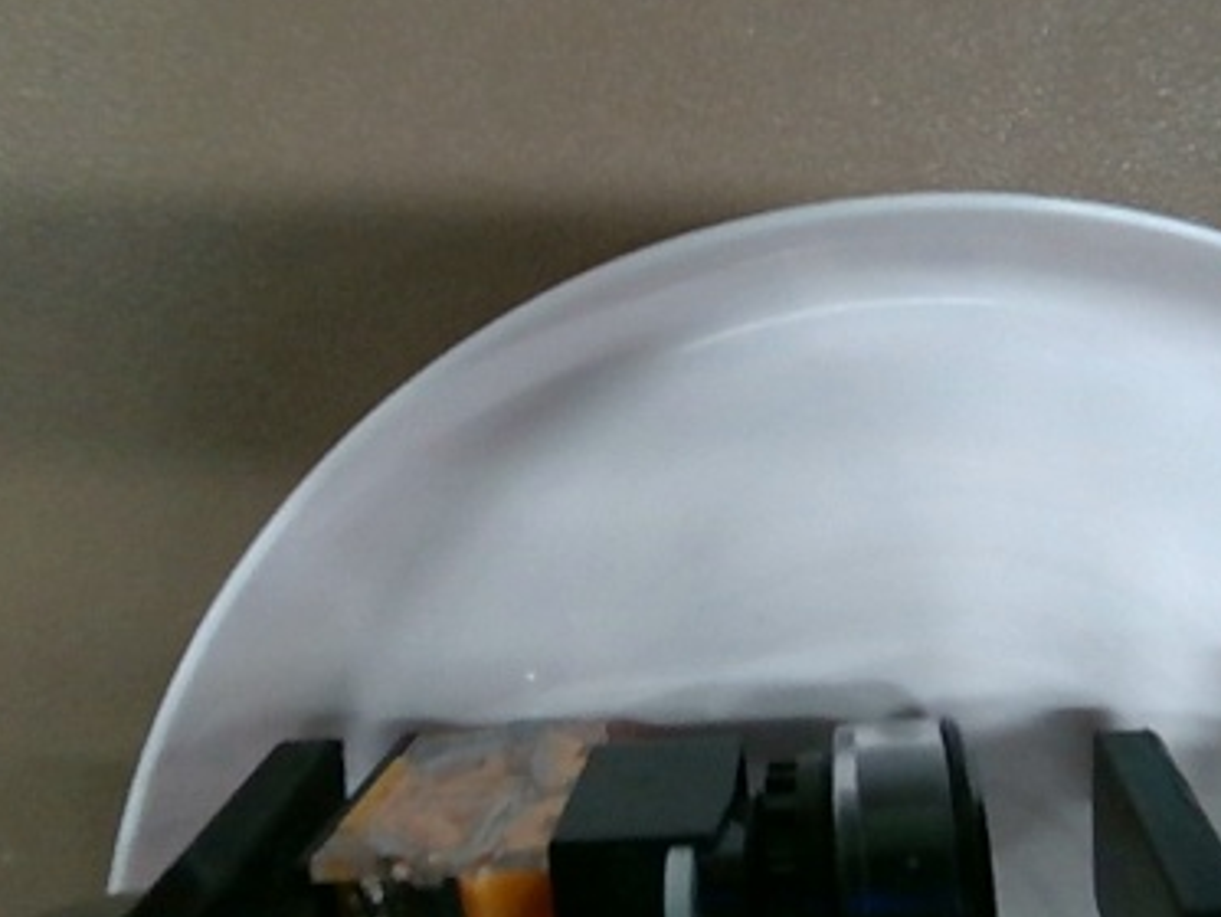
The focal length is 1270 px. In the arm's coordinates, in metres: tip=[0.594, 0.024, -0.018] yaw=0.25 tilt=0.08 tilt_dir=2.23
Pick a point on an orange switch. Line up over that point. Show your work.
Orange switch: pixel (649, 879)
Going straight down, the gripper lands at: (719, 758)
Offset right in the image ≈ -0.002 m
Offset up in the image ≈ 0.007 m, after correcting for the viewing angle (in raw pixels, the point is below the landing spot)
Image right, in the arm's axes = (cos(yaw), sin(yaw)) = (cos(0.25), sin(0.25)) = (0.969, 0.247)
Image up, in the arm's axes = (-sin(yaw), cos(yaw)) = (-0.247, 0.969)
Move = offset right × image right + offset up × image up = -0.002 × (0.969, 0.247) + 0.007 × (-0.247, 0.969) = (-0.004, 0.006) m
Goal = tip + move = (0.594, 0.024) + (-0.004, 0.006) = (0.590, 0.030) m
Length of the move = √((-0.004)² + 0.006²) = 0.007 m
Lined up to begin with (within 0.02 m)? 0.007 < 0.02, so yes
